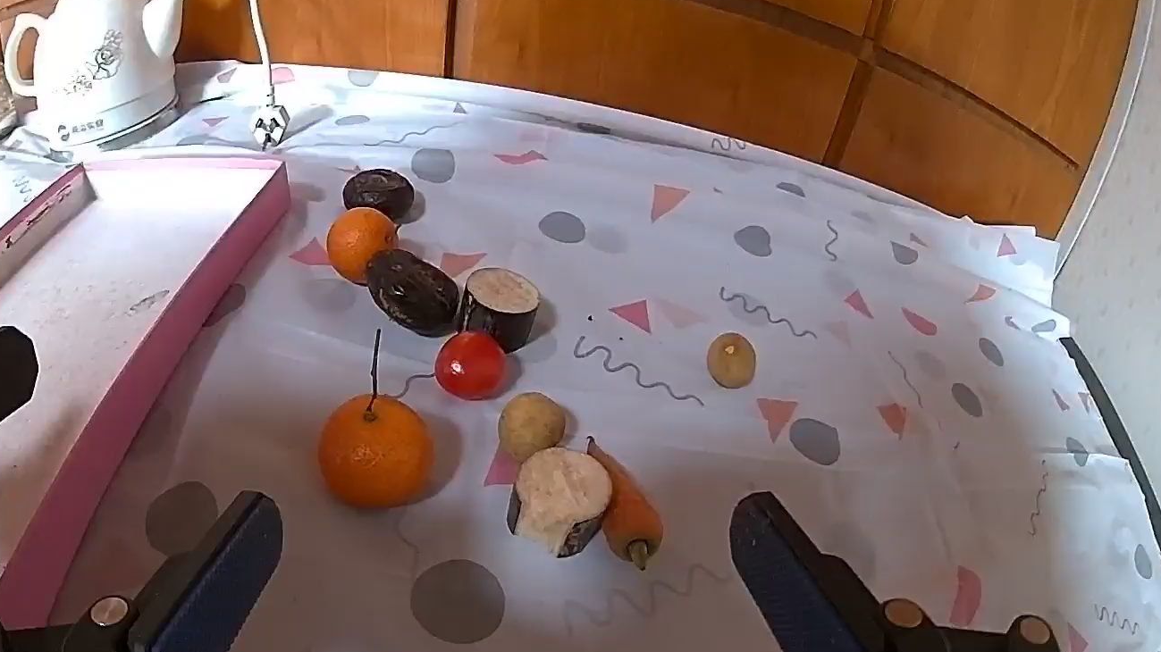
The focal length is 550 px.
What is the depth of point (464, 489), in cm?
20.2
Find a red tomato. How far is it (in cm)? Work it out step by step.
Location: (469, 367)
Edge pixels: (434, 365), (504, 365)
Span in pixels = 504 − 434 = 70 px
True span ≈ 2.9 cm
Depth = focal length × true span / span in pixels = 550 × 2.9 / 70 = 22.8 cm
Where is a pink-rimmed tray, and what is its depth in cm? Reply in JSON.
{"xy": [116, 262], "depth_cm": 26.8}
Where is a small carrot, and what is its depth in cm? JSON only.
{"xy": [633, 528], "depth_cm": 17.7}
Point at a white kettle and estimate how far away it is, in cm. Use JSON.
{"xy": [106, 44], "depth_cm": 33.9}
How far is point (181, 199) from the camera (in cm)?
32.2
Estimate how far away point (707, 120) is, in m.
0.47
